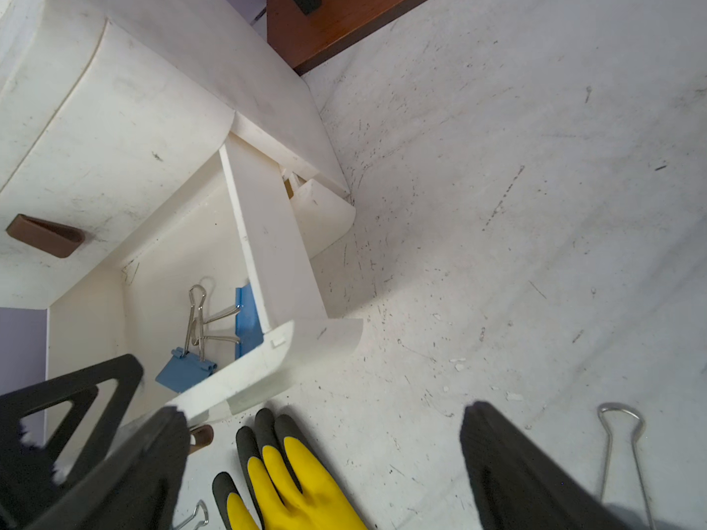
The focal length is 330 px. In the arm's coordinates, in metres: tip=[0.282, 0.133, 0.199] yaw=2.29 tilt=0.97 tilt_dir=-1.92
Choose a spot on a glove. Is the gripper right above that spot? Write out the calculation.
Glove: pixel (301, 503)
Going straight down, the gripper lands at: (470, 386)
Error right in the image ≈ -0.131 m
Error up in the image ≈ -0.085 m
Image right, in the arm's axes = (cos(yaw), sin(yaw)) = (cos(2.29), sin(2.29)) = (-0.659, 0.752)
Image up, in the arm's axes = (-sin(yaw), cos(yaw)) = (-0.752, -0.659)
Move = error right × image right + error up × image up = -0.131 × (-0.659, 0.752) + (-0.085) × (-0.752, -0.659) = (0.150, -0.042) m
New position = tip + move = (0.282, 0.133) + (0.150, -0.042) = (0.432, 0.091) m
Distance to move = √(0.150² + (-0.042)²) = 0.156 m
Lined up (within 0.02 m)? 0.156 ≥ 0.02, so no
